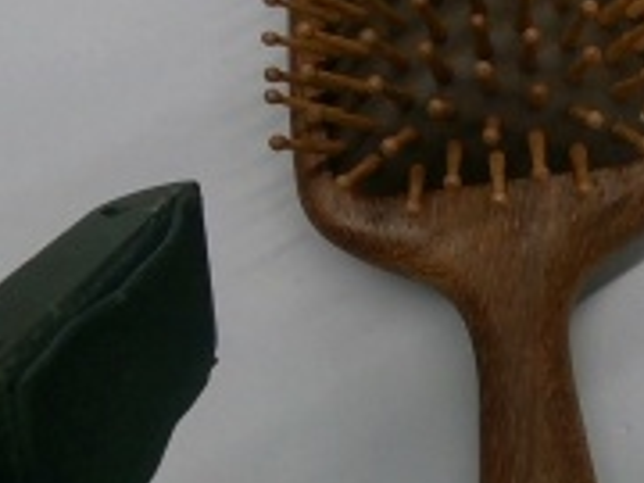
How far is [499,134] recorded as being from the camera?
0.458 ft

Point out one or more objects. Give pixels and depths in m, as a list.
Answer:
- brush handle (534, 456): 0.130 m

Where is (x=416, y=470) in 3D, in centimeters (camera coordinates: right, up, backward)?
(1.9, -4.4, -15.2)

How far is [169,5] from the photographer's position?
19.6cm

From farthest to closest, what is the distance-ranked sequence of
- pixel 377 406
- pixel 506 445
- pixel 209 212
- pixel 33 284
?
pixel 209 212 → pixel 377 406 → pixel 506 445 → pixel 33 284

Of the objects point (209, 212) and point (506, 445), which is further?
point (209, 212)

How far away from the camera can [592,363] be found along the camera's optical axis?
0.482 ft

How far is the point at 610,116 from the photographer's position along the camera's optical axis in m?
0.136

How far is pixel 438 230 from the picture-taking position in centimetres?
14.6

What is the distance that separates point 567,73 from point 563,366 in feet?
0.177

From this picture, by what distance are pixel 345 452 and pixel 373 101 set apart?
0.068 m

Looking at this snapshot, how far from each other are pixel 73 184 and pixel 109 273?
0.385 ft

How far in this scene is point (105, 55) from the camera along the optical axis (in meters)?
0.197

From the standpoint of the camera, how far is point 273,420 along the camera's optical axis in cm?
16.3

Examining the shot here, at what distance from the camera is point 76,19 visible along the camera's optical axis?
0.203m

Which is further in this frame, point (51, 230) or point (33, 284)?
point (51, 230)

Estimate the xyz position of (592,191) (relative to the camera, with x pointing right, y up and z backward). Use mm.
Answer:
(50, 9, -139)

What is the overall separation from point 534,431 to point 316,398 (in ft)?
0.155
